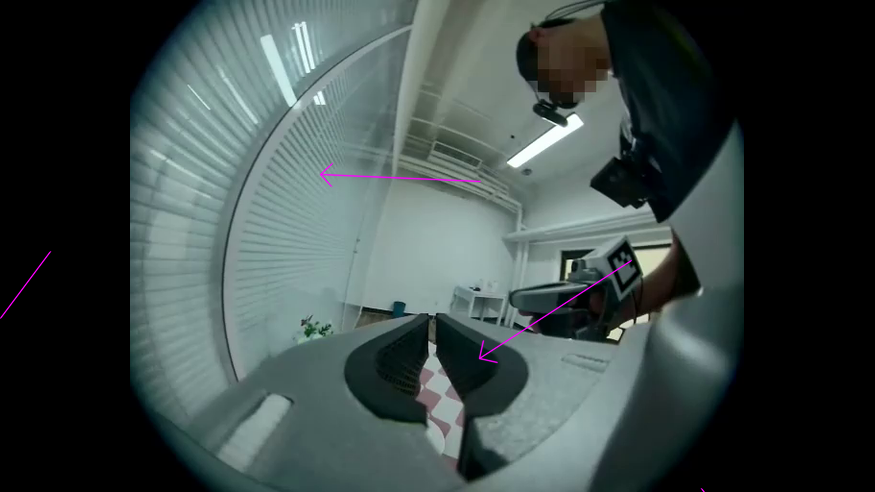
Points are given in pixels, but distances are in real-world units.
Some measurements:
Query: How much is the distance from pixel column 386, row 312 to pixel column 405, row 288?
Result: 0.58 m
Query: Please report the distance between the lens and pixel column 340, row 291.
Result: 1.00 m
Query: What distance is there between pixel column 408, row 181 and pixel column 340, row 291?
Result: 2.48 m
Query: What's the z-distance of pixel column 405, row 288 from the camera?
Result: 2.64 m
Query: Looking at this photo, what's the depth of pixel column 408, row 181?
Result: 2.82 m
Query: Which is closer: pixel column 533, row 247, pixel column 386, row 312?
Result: pixel column 386, row 312
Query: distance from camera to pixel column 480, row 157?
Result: 2.73 m
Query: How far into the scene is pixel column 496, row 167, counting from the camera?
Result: 2.67 m
